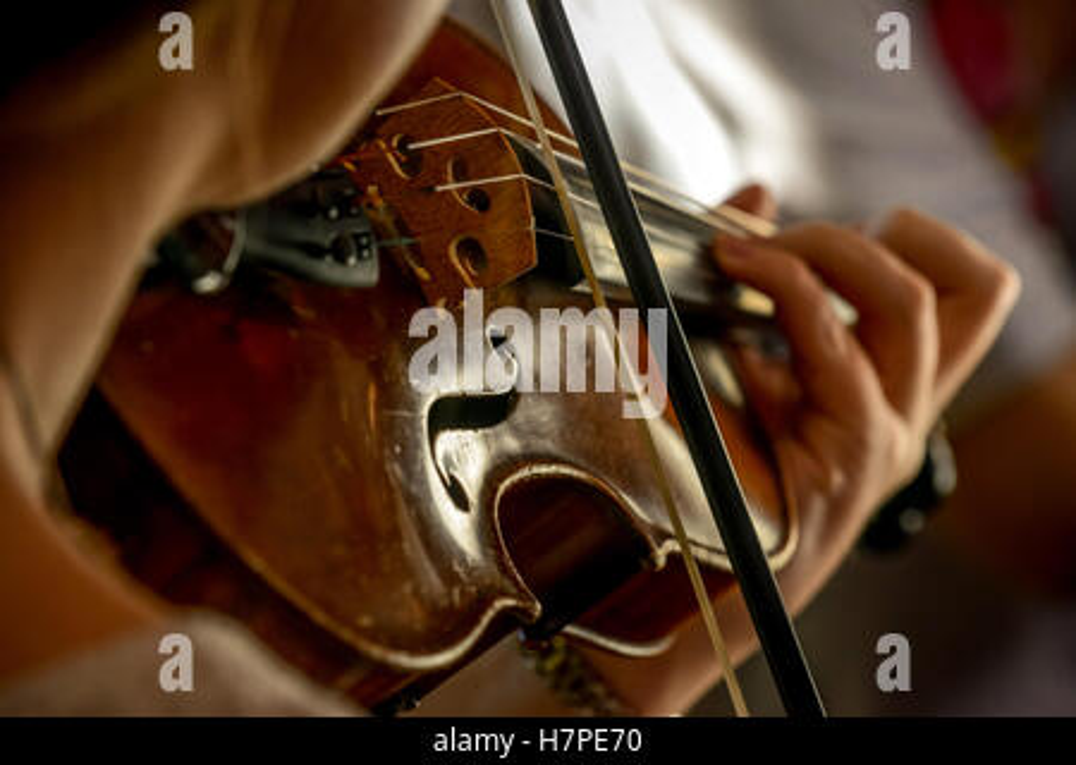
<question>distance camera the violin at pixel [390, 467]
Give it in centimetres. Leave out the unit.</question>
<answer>61.5</answer>
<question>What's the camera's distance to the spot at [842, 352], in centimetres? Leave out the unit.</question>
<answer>89.0</answer>
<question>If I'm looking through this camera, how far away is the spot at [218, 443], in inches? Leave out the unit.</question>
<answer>23.1</answer>
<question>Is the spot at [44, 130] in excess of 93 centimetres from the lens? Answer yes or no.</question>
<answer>no</answer>
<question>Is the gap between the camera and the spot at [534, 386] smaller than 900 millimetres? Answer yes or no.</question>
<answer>yes</answer>
